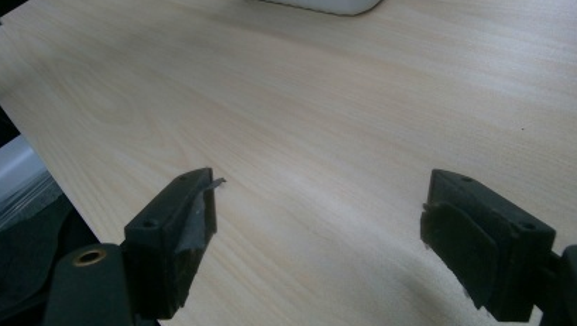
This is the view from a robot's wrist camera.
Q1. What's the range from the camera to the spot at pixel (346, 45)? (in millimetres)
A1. Roughly 215 mm.

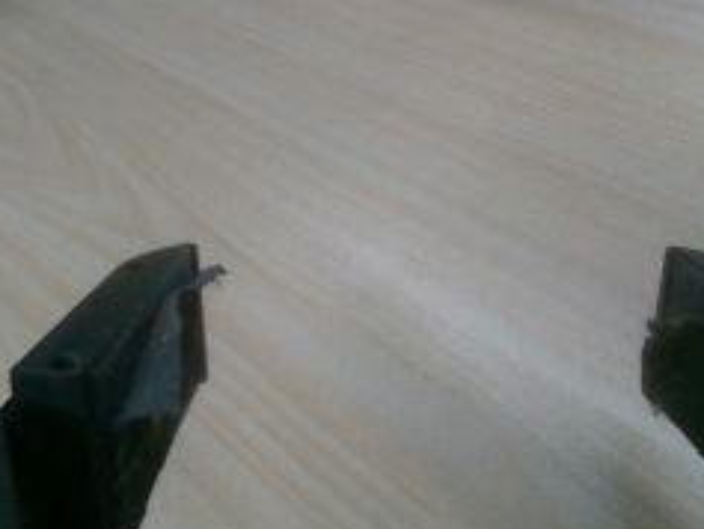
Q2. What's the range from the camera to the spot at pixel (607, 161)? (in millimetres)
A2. Roughly 157 mm.

